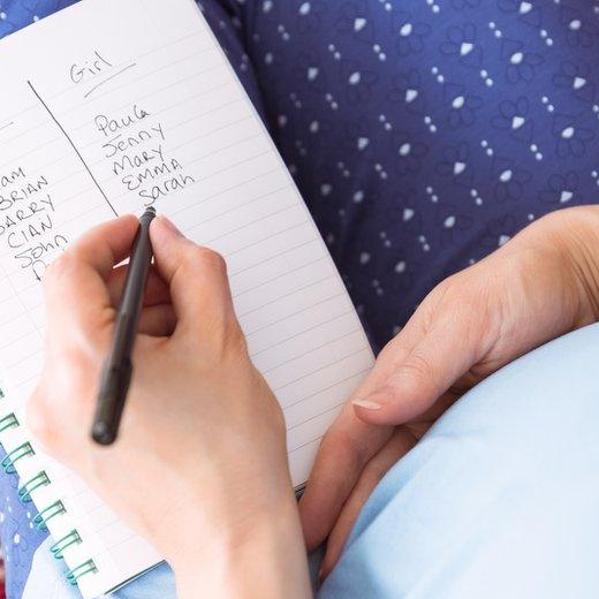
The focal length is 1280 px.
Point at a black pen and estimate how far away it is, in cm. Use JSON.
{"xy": [123, 338], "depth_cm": 47.7}
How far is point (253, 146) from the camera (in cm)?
64.3
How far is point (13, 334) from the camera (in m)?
0.604
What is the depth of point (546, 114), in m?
0.712
